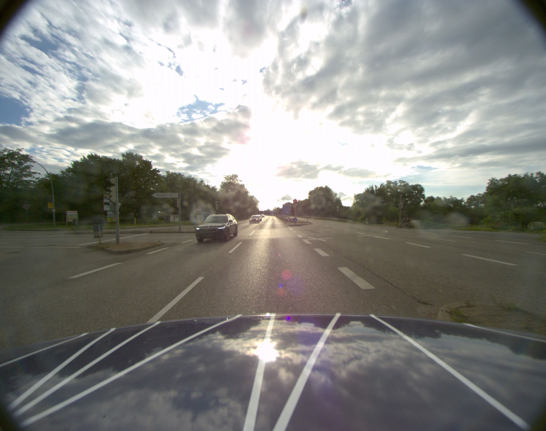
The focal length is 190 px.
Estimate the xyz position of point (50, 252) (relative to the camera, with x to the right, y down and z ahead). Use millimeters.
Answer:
(-11313, 1785, 9708)

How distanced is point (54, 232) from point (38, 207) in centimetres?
2509

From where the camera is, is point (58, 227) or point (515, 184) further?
point (515, 184)

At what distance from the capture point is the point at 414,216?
42967 millimetres

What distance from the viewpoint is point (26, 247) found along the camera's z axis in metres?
11.6

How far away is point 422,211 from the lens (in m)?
47.9

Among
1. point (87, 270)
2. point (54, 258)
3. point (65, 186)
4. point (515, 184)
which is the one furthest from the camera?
point (515, 184)

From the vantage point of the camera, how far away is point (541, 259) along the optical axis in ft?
23.6

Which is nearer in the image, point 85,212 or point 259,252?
point 259,252

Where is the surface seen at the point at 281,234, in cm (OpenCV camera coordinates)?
(59, 134, 1530)

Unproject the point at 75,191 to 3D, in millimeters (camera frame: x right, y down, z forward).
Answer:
(-27298, -3645, 26329)

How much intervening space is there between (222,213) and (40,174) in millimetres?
34518

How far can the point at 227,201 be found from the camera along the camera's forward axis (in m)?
68.7

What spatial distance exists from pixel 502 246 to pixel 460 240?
239 cm

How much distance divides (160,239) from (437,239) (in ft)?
65.2

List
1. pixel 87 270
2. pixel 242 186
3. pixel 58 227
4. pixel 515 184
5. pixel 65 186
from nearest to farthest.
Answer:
pixel 87 270 → pixel 58 227 → pixel 65 186 → pixel 515 184 → pixel 242 186

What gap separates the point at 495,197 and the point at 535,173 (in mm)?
7892

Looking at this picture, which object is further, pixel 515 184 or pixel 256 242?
pixel 515 184

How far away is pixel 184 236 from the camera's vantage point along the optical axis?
16.0 meters

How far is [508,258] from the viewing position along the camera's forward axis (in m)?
7.28

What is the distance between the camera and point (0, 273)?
632 cm

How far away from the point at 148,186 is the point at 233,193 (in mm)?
34420

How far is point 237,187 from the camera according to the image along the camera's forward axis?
68.9 meters
